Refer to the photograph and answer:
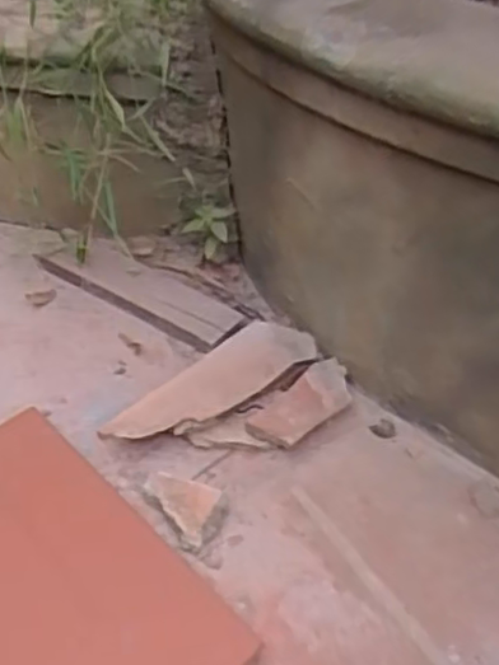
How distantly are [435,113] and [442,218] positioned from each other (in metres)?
0.09

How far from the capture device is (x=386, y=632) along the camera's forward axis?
0.58 meters

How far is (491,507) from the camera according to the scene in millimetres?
665

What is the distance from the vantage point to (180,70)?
0.81 m

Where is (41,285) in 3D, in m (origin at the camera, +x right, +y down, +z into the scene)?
(-0.227, -0.051, 0.881)

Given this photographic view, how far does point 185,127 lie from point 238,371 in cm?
26.7

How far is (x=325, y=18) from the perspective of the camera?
24.03 inches

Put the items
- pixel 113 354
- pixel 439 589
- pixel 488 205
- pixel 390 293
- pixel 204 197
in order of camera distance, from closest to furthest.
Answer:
1. pixel 488 205
2. pixel 439 589
3. pixel 390 293
4. pixel 113 354
5. pixel 204 197

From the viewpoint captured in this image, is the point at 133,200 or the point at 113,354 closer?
the point at 113,354

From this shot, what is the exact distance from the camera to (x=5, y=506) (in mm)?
664

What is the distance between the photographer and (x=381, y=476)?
695 millimetres

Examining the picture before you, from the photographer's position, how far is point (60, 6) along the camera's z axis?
0.84 m

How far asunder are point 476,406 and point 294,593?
0.21 metres

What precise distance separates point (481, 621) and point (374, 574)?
83 mm

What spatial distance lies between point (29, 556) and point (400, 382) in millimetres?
343

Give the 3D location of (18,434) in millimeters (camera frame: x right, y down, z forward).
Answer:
(-208, 92, 720)

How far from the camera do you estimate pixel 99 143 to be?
30.82 inches

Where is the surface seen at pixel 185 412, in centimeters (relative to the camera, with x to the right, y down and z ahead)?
(-5.6, 7.0, 70.3)

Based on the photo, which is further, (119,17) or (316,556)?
(119,17)

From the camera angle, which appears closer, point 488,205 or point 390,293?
point 488,205

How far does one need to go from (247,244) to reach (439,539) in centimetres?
36.4

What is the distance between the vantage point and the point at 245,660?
0.54 metres

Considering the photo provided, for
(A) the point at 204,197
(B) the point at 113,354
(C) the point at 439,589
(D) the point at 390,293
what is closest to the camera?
(C) the point at 439,589
